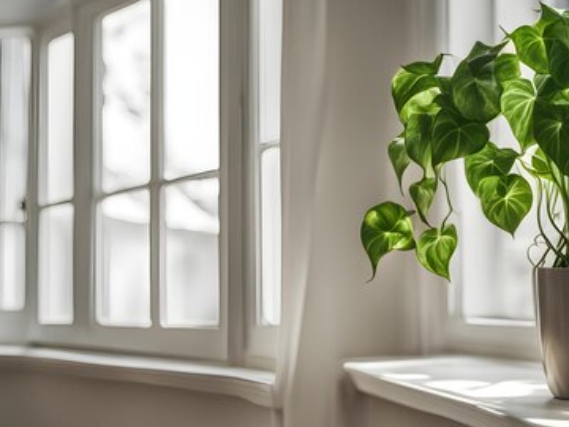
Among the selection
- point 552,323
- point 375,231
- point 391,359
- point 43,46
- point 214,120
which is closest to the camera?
point 552,323

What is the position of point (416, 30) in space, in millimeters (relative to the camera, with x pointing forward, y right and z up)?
(2220, 284, 393)

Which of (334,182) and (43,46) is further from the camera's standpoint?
(43,46)

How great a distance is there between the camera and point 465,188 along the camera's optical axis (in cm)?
209

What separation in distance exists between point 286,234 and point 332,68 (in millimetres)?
358

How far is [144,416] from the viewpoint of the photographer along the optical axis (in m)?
3.03

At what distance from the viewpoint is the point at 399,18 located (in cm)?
224

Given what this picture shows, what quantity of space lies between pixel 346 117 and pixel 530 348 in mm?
621

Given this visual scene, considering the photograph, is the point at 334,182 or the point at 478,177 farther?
the point at 334,182

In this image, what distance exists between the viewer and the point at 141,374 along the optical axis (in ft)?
9.64

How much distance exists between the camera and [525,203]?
4.68ft

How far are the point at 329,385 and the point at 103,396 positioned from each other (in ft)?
4.49

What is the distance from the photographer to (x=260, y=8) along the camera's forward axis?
278cm

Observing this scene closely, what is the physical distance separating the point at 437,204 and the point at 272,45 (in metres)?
0.79

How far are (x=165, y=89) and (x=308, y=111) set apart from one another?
43.7 inches

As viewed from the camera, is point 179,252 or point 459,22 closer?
point 459,22

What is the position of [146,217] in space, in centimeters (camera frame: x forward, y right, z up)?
(328, -44, -1)

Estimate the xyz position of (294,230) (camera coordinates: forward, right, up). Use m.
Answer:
(2.14, 0.02, -0.03)

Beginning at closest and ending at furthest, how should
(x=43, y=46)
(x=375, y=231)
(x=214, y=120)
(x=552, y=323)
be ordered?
(x=552, y=323) < (x=375, y=231) < (x=214, y=120) < (x=43, y=46)

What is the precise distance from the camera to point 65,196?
3.79m

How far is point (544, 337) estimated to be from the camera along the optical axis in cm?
138

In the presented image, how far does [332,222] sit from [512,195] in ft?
2.39

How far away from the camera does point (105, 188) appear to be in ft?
11.6
